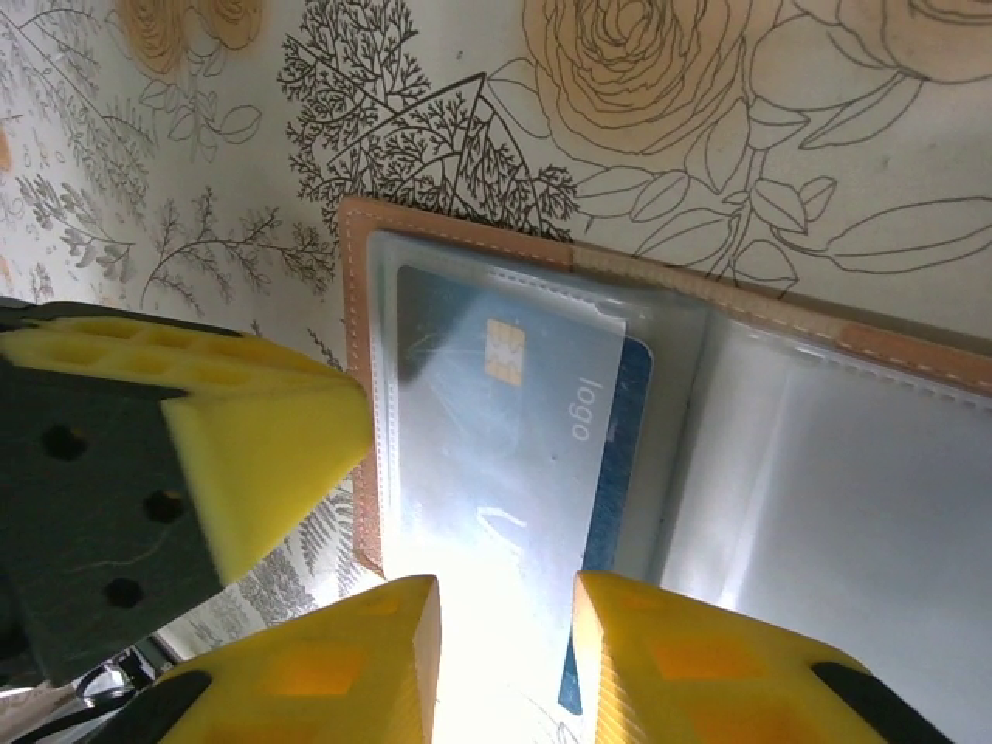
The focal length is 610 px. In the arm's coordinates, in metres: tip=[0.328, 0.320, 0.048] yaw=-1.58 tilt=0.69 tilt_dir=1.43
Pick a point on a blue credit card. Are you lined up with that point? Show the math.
Blue credit card: at (513, 434)
Going straight down, the gripper lands at: (596, 523)
Error right in the picture ≈ -0.019 m
Error up in the picture ≈ 0.013 m
Picture right, in the arm's axes = (cos(yaw), sin(yaw)) = (cos(-1.58), sin(-1.58)) = (-0.009, -1.000)
Picture up, in the arm's axes = (-sin(yaw), cos(yaw)) = (1.000, -0.009)
Move = error right × picture right + error up × picture up = -0.019 × (-0.009, -1.000) + 0.013 × (1.000, -0.009) = (0.013, 0.019) m
New position = tip + move = (0.328, 0.320) + (0.013, 0.019) = (0.341, 0.339) m
Distance to move = √(0.013² + 0.019²) = 0.023 m
Lined up (within 0.02 m)? 0.023 ≥ 0.02, so no
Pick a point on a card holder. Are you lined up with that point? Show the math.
Card holder: at (360, 295)
Going straight down, the gripper lands at: (596, 523)
Error right in the picture ≈ -0.069 m
Error up in the picture ≈ 0.032 m
Picture right, in the arm's axes = (cos(yaw), sin(yaw)) = (cos(-1.58), sin(-1.58)) = (-0.009, -1.000)
Picture up, in the arm's axes = (-sin(yaw), cos(yaw)) = (1.000, -0.009)
Move = error right × picture right + error up × picture up = -0.069 × (-0.009, -1.000) + 0.032 × (1.000, -0.009) = (0.033, 0.069) m
New position = tip + move = (0.328, 0.320) + (0.033, 0.069) = (0.361, 0.389) m
Distance to move = √(0.033² + 0.069²) = 0.076 m
Lined up (within 0.02 m)? 0.076 ≥ 0.02, so no
